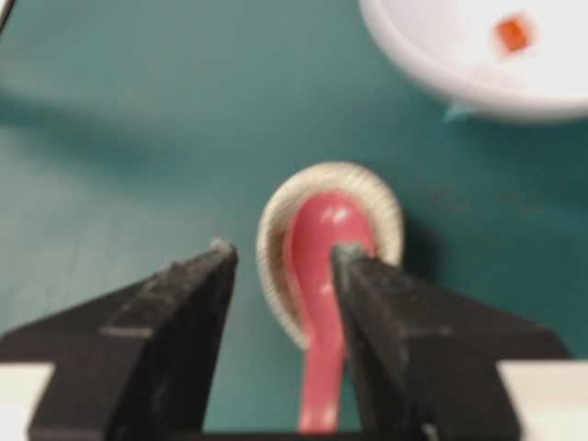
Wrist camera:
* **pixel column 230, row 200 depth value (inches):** 12.5
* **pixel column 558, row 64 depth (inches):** 12.0
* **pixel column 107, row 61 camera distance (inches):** 15.1
